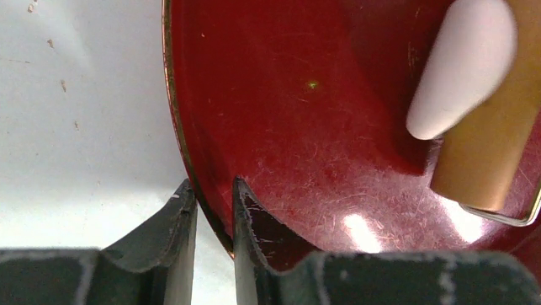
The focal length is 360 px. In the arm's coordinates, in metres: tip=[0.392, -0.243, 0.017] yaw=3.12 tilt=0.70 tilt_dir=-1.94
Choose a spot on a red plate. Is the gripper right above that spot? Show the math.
Red plate: at (304, 18)
Where the gripper would land: (214, 187)
Error right in the picture ≈ 0.039 m
Error up in the picture ≈ 0.068 m
Picture right, in the arm's axes = (cos(yaw), sin(yaw)) = (cos(3.12), sin(3.12)) = (-1.000, 0.022)
Picture up, in the arm's axes = (-sin(yaw), cos(yaw)) = (-0.022, -1.000)
Move = error right · picture right + error up · picture up = 0.039 · (-1.000, 0.022) + 0.068 · (-0.022, -1.000) = (-0.040, -0.067) m
Goal = tip + move = (0.392, -0.243) + (-0.040, -0.067) = (0.352, -0.310) m
Length of the move = √((-0.040)² + (-0.067)²) = 0.078 m
Lined up (within 0.02 m)? 0.078 ≥ 0.02, so no
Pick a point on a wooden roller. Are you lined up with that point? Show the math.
Wooden roller: at (485, 141)
Where the gripper would land: (214, 187)
Error right in the picture ≈ 0.111 m
Error up in the picture ≈ 0.018 m
Picture right, in the arm's axes = (cos(yaw), sin(yaw)) = (cos(3.12), sin(3.12)) = (-1.000, 0.022)
Picture up, in the arm's axes = (-sin(yaw), cos(yaw)) = (-0.022, -1.000)
Move = error right · picture right + error up · picture up = 0.111 · (-1.000, 0.022) + 0.018 · (-0.022, -1.000) = (-0.111, -0.016) m
Goal = tip + move = (0.392, -0.243) + (-0.111, -0.016) = (0.281, -0.259) m
Length of the move = √((-0.111)² + (-0.016)²) = 0.112 m
Lined up (within 0.02 m)? 0.112 ≥ 0.02, so no
